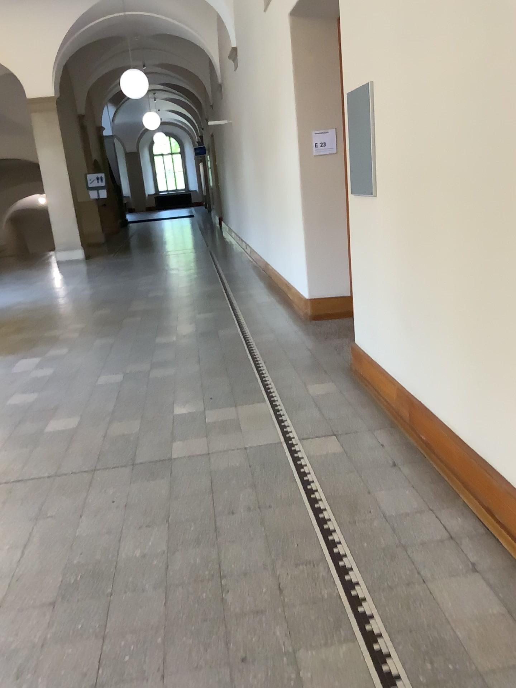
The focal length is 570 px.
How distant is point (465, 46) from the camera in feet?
6.68

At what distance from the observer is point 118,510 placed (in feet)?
8.52

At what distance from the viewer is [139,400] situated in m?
3.92

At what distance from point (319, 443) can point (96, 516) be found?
119 centimetres

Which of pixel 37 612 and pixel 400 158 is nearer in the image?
pixel 37 612

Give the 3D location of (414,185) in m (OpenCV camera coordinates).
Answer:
(0.72, -0.69, 2.63)

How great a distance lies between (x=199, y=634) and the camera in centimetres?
186

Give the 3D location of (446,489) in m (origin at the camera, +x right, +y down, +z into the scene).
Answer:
(0.84, 0.68, 2.54)

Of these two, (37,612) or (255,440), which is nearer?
(37,612)

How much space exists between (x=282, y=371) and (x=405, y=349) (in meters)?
1.35

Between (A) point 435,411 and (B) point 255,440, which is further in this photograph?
(B) point 255,440

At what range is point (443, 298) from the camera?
97.7 inches

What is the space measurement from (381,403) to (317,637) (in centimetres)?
178

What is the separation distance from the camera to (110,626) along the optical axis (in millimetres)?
1924

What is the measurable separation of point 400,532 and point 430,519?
155mm

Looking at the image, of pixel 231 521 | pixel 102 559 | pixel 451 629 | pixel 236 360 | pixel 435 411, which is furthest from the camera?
pixel 236 360

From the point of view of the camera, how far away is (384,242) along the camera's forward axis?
316cm

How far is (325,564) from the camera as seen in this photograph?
83.4 inches

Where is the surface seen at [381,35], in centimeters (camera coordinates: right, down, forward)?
(62, -149, 284)

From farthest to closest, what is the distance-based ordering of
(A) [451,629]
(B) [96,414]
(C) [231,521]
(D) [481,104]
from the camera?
1. (B) [96,414]
2. (C) [231,521]
3. (D) [481,104]
4. (A) [451,629]

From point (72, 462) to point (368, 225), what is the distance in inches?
84.7

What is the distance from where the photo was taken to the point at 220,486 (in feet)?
8.97

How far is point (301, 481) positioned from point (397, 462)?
50 cm
